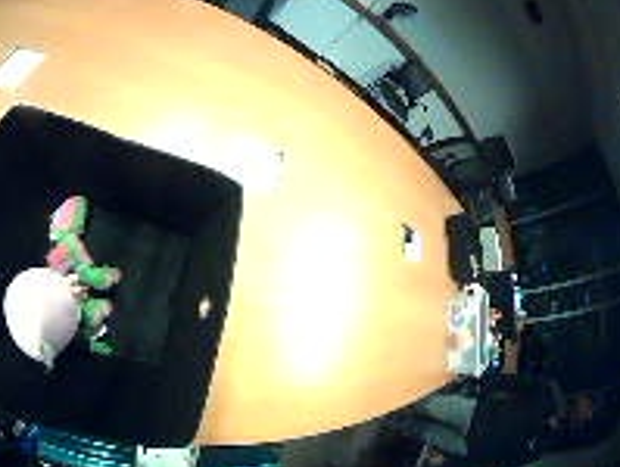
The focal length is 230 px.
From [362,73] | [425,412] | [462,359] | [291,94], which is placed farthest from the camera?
[362,73]

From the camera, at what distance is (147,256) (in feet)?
1.243

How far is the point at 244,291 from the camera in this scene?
0.501 metres

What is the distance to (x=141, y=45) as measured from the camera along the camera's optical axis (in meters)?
0.440

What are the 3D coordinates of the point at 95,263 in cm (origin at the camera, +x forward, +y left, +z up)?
(30.9, 38.9, -5.7)

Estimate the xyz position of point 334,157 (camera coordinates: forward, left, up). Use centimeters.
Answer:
(82.6, -9.5, 27.7)

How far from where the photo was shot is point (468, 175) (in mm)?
2856

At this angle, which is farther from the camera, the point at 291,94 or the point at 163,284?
the point at 291,94

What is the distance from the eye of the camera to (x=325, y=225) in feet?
2.328

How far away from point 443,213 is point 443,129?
7.638 feet

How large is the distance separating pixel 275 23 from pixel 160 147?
8.240ft

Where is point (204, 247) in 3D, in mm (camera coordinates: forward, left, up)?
(316, 154, -21)

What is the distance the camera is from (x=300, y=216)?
658 millimetres

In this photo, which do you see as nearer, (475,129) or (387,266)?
(387,266)

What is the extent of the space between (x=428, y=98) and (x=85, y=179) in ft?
11.370

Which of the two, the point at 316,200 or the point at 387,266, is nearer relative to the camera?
the point at 316,200

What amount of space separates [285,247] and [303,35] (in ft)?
8.608

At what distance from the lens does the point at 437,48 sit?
1.937m

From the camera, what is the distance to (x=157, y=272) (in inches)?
15.14

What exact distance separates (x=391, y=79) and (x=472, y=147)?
132.9 cm

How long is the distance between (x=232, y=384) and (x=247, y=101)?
30.44 inches

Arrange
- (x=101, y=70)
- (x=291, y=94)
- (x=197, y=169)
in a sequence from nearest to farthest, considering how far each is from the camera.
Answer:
1. (x=197, y=169)
2. (x=101, y=70)
3. (x=291, y=94)

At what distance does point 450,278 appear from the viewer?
4.181ft
